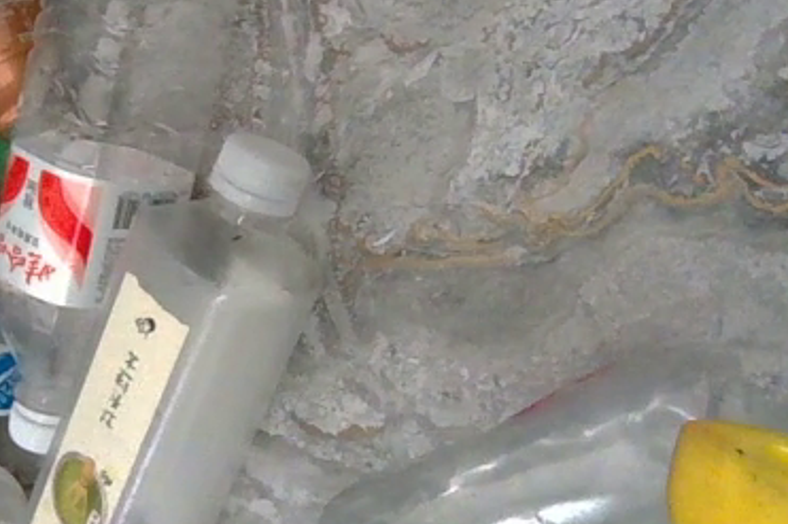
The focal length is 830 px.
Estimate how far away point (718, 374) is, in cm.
19.8
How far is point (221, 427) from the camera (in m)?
0.280
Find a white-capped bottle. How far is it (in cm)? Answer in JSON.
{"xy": [209, 317], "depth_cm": 25.6}
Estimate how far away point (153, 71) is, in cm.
29.5
